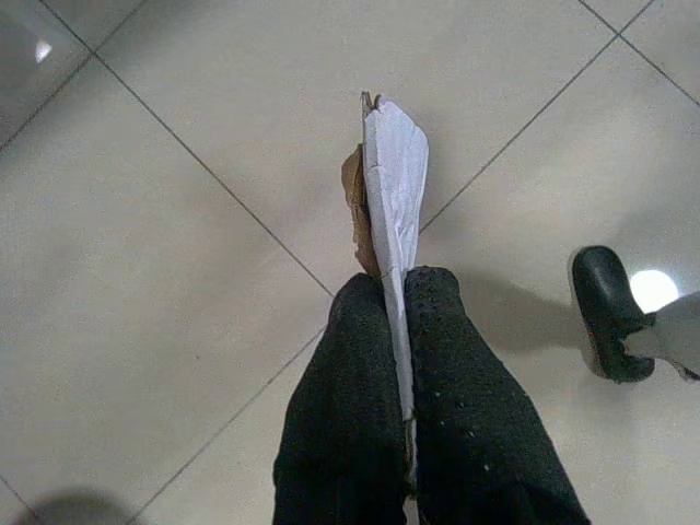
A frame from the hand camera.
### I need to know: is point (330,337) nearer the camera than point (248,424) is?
yes

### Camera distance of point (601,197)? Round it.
The depth is 62 cm.

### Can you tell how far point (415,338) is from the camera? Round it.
Close to 7 cm.

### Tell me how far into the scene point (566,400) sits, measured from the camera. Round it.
Its depth is about 62 cm.

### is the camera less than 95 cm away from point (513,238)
yes

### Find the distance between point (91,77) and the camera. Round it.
Around 69 cm.

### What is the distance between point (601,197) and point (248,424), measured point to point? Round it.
About 61 cm apart.

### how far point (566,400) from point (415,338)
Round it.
Looks like 65 cm.

